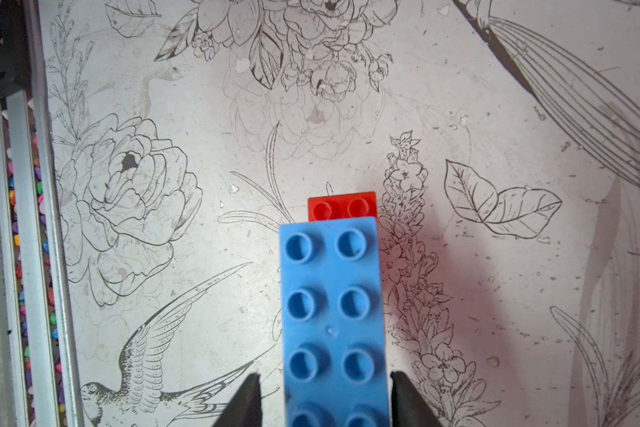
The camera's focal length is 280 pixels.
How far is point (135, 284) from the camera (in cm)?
21.2
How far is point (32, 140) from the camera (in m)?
0.25
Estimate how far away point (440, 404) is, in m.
0.16
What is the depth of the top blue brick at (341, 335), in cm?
8.5
